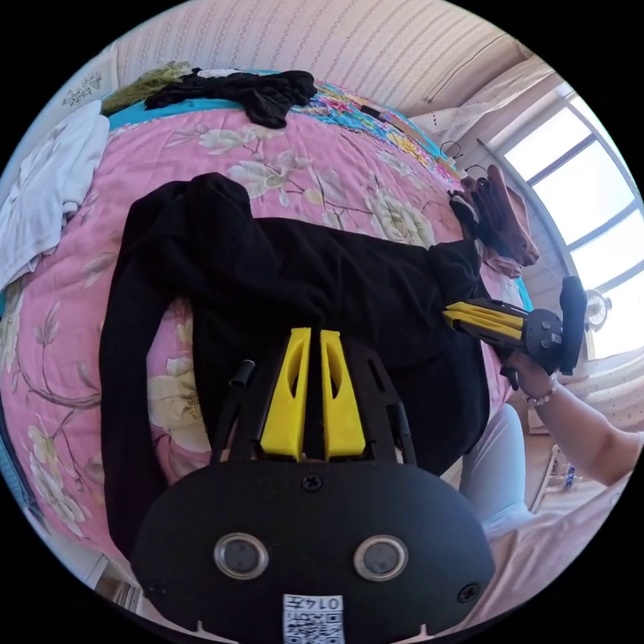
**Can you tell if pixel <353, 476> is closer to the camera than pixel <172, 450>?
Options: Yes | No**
Yes

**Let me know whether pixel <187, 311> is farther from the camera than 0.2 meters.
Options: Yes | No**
No

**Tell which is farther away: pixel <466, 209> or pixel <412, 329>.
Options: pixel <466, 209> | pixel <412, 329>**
pixel <466, 209>

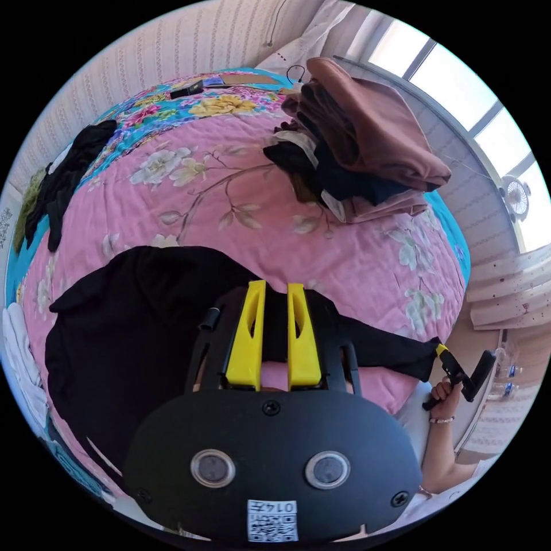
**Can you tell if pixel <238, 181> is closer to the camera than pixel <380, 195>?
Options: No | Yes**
No

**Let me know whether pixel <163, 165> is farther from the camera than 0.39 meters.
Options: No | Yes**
No

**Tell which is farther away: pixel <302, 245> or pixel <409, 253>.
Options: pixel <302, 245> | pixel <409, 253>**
pixel <409, 253>

